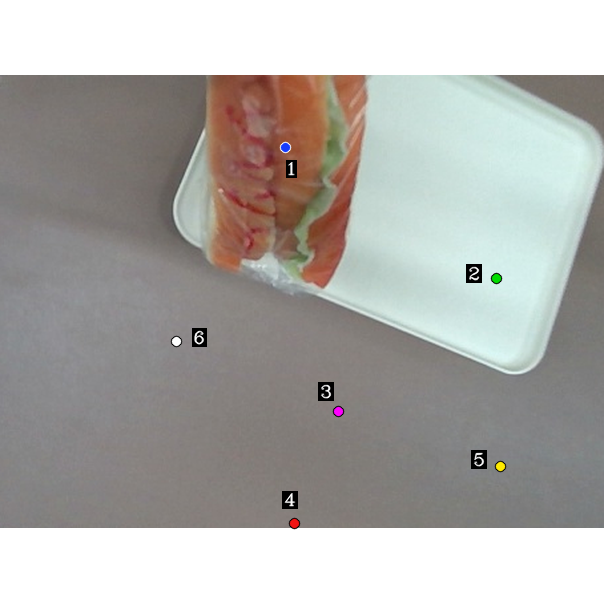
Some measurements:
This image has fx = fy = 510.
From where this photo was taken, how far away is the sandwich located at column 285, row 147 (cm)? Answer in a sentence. The sandwich located at column 285, row 147 sits about 13.3cm away.
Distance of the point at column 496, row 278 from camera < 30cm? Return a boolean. false
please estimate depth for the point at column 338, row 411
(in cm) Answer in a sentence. I'd say 48.0cm.
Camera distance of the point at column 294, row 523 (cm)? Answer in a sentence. I'd estimate 47.0cm.
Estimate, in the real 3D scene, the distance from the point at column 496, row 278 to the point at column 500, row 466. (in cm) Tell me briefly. About 18.1cm apart.
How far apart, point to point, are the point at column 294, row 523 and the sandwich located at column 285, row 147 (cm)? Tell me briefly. Estimated: 41.2cm.
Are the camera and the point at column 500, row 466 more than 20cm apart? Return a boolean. true
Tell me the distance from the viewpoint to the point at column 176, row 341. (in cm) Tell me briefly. 43.8cm.
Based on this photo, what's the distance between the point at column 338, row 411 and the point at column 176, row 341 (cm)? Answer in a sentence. The distance is about 16.1cm.
